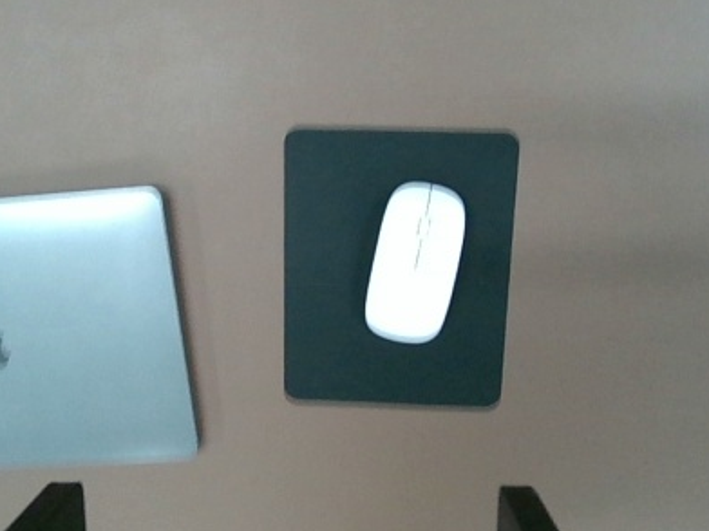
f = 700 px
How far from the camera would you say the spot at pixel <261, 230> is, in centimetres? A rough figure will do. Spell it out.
fifty-one centimetres
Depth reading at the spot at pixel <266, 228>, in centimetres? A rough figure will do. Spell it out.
fifty-one centimetres
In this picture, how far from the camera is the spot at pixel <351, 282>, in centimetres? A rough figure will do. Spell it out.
fifty-two centimetres
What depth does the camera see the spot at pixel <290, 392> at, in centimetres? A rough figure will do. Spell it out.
fifty-four centimetres
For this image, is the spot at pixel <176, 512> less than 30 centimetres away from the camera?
no
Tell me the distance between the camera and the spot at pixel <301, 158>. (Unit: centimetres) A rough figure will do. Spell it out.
forty-nine centimetres
